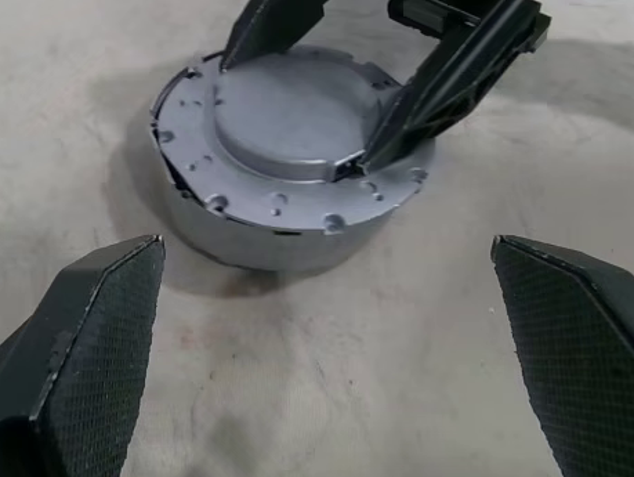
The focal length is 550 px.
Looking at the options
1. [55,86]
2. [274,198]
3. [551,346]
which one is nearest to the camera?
[551,346]

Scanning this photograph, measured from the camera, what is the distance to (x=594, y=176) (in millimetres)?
224

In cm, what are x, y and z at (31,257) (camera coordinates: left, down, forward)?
(9.3, 0.6, 17.1)

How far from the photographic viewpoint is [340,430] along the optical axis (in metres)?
0.156

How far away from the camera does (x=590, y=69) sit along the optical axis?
10.50 inches

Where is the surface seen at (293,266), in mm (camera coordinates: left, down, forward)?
(8, 9, 181)

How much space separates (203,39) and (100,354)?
0.203m

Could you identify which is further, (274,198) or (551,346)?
(274,198)

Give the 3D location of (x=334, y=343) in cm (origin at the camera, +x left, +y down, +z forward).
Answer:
(-0.5, 3.2, 17.2)

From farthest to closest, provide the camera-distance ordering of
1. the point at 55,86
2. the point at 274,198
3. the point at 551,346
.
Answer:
the point at 55,86 > the point at 274,198 > the point at 551,346

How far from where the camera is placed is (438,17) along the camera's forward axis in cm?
19.1

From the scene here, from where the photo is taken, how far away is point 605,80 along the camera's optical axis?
0.263 metres

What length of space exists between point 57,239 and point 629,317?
16.4 cm

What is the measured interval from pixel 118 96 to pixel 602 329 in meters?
0.200

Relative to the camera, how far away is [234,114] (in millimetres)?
178

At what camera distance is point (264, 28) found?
0.193 meters

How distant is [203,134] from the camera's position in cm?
17.8

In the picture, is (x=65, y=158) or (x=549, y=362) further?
(x=65, y=158)

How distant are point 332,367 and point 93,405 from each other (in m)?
0.105

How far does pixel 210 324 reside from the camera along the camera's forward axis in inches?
6.72

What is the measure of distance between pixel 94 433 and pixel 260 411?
9.1 cm

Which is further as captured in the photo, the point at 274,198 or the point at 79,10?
the point at 79,10

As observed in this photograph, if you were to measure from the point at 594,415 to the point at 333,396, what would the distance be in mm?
95
